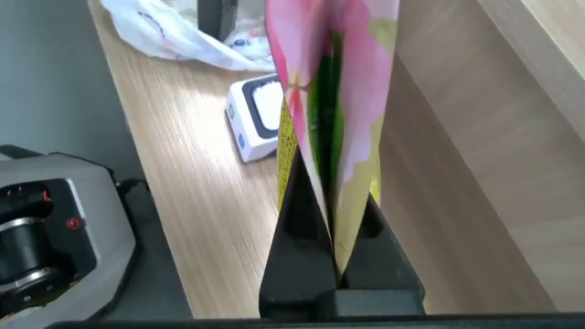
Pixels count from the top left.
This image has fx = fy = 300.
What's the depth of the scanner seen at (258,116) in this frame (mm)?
358
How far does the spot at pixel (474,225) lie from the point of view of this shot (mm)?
465
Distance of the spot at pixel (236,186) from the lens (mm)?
375
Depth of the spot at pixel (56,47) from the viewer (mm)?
1134
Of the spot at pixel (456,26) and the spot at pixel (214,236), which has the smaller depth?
spot at pixel (214,236)
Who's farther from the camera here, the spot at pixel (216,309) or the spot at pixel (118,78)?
spot at pixel (118,78)
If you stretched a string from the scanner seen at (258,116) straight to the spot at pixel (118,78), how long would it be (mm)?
196
